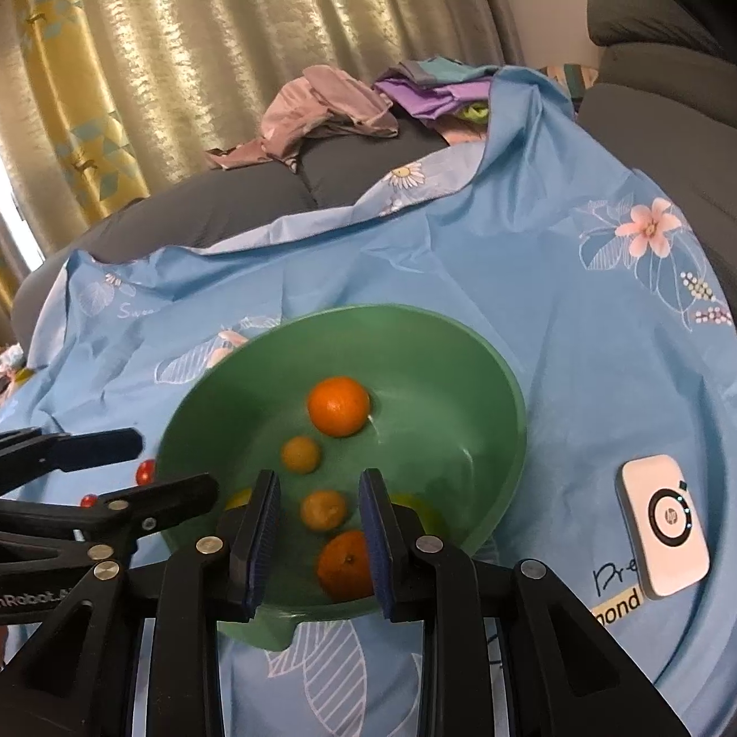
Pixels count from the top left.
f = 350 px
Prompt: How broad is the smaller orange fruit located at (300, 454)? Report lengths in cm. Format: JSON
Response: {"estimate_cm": 2.8}

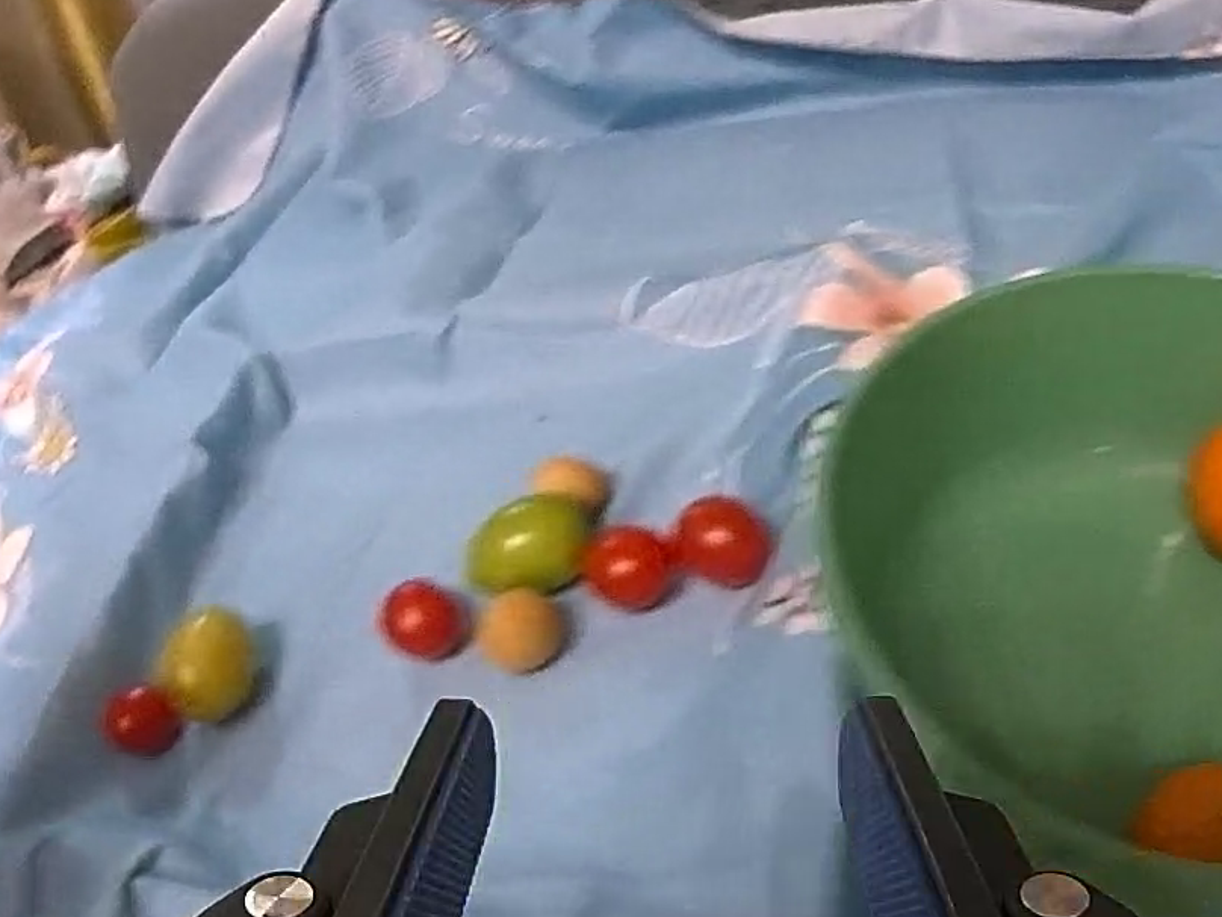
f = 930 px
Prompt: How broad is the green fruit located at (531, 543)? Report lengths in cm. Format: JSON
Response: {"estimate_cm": 4.1}

